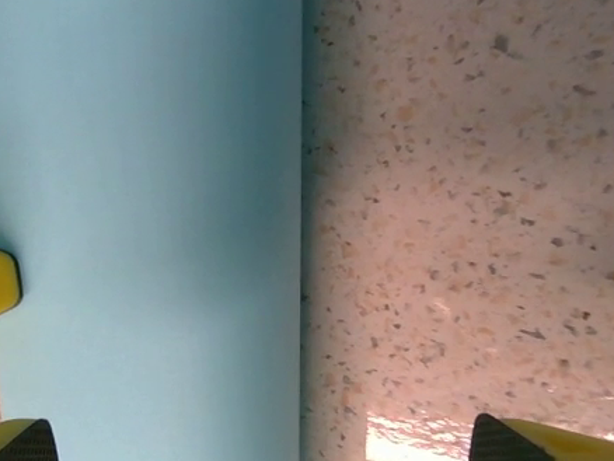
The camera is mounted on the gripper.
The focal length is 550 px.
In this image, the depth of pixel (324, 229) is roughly 6 in.
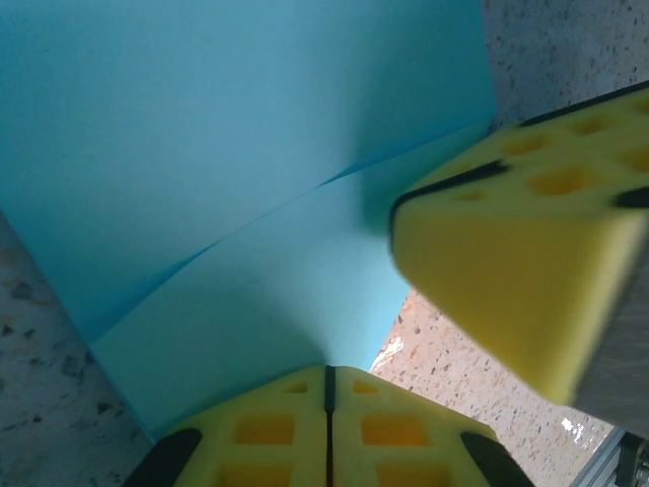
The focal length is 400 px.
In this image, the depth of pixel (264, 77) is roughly 3 in.
